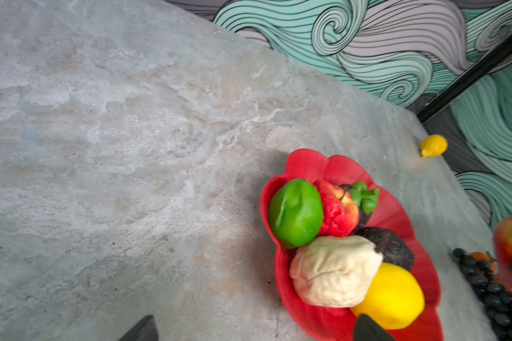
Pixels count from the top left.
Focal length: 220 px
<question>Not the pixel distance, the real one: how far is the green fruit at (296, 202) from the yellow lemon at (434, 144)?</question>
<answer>They're about 586 millimetres apart.</answer>
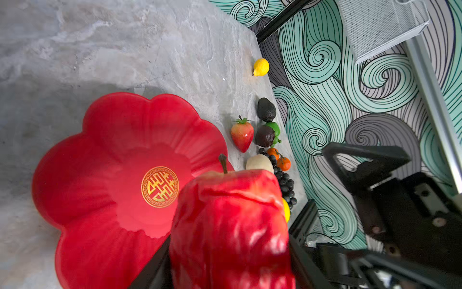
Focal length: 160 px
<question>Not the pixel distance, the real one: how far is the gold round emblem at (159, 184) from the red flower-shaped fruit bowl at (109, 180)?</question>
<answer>They're about 66 millimetres apart.</answer>
